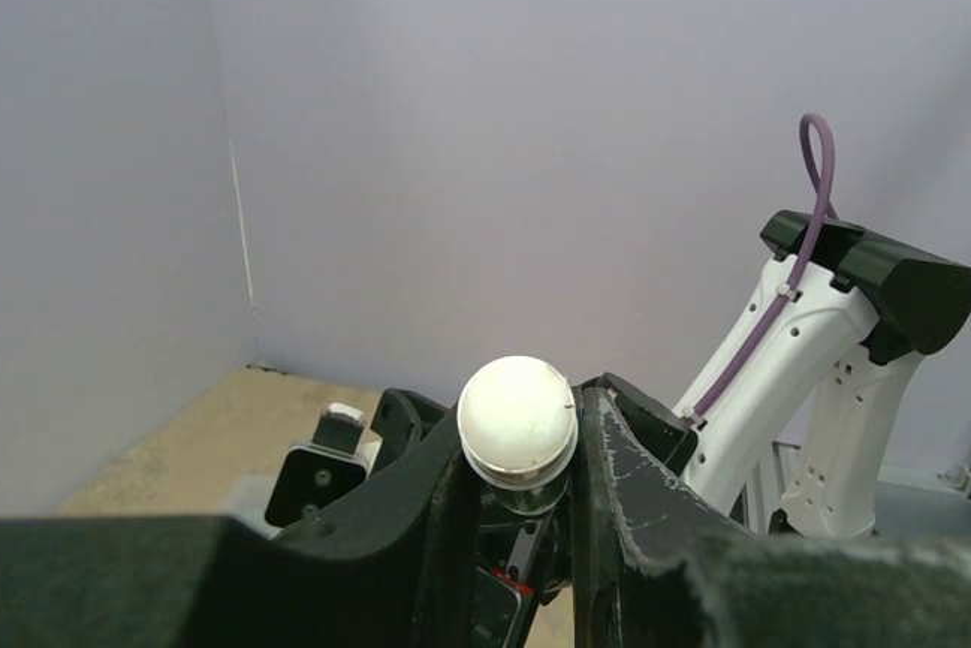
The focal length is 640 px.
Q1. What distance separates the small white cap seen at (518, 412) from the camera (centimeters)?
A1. Its depth is about 10.1 cm.

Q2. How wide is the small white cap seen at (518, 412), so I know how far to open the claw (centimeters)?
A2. Approximately 1.9 cm.

